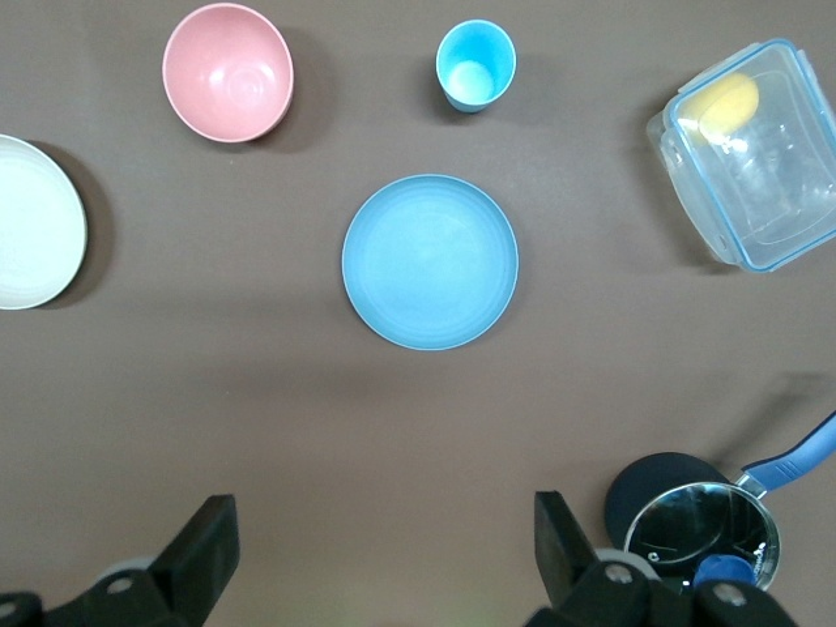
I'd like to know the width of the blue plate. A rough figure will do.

Somewhere near 20 centimeters.

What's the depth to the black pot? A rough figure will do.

55 centimeters or so.

